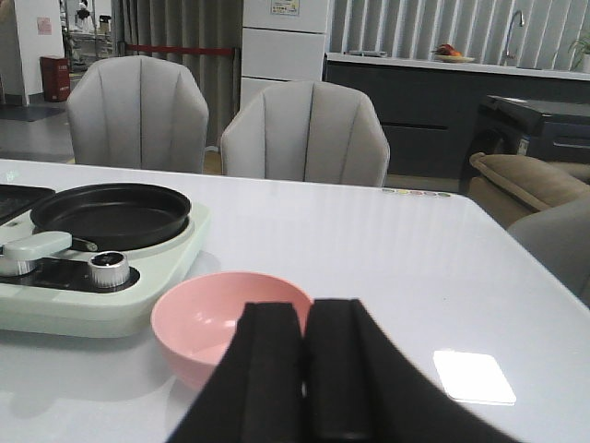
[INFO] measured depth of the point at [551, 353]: 45.1cm.
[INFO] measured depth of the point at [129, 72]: 171.0cm.
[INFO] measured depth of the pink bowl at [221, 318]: 41.9cm.
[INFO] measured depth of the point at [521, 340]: 46.7cm.
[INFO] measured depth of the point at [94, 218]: 53.1cm.
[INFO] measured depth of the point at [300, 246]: 63.3cm.
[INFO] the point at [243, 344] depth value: 9.3cm.
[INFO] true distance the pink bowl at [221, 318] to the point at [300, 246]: 23.2cm.
